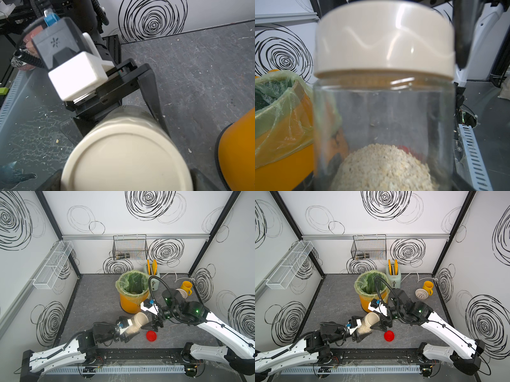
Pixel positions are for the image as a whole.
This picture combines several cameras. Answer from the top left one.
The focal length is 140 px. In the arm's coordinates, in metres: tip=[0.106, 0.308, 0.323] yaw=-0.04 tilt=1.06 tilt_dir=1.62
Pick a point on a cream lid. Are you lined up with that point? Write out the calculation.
Cream lid: pixel (127, 162)
Going straight down, the gripper lands at: (128, 175)
Offset right in the image ≈ 0.003 m
Offset up in the image ≈ 0.004 m
Image right, in the arm's axes = (cos(yaw), sin(yaw)) = (cos(-0.04), sin(-0.04)) = (0.999, -0.040)
Image up, in the arm's axes = (-sin(yaw), cos(yaw)) = (0.040, 0.999)
Move = offset right × image right + offset up × image up = 0.003 × (0.999, -0.040) + 0.004 × (0.040, 0.999) = (0.003, 0.004) m
Target = tip + move = (0.106, 0.308) + (0.003, 0.004) = (0.109, 0.312) m
Length of the move = √(0.003² + 0.004²) = 0.005 m
Lined up (within 0.02 m)? 0.005 < 0.02, so yes
